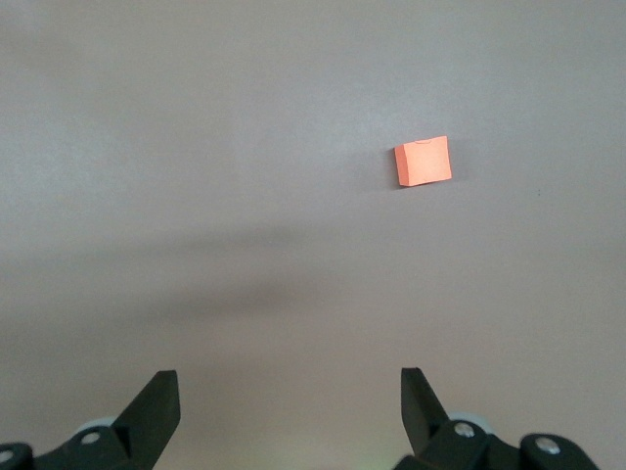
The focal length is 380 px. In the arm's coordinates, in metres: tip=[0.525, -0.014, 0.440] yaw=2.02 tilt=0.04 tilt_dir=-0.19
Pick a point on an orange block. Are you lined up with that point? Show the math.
Orange block: at (423, 161)
Going straight down, the gripper lands at: (313, 231)
Offset right in the image ≈ 0.158 m
Offset up in the image ≈ 0.107 m
Image right, in the arm's axes = (cos(yaw), sin(yaw)) = (cos(2.02), sin(2.02)) = (-0.434, 0.901)
Image up, in the arm's axes = (-sin(yaw), cos(yaw)) = (-0.901, -0.434)
Move = offset right · image right + offset up · image up = 0.158 · (-0.434, 0.901) + 0.107 · (-0.901, -0.434) = (-0.165, 0.096) m
Goal = tip + move = (0.525, -0.014) + (-0.165, 0.096) = (0.360, 0.082) m
Distance to move = √((-0.165)² + 0.096²) = 0.191 m
Lined up (within 0.02 m)? 0.191 ≥ 0.02, so no
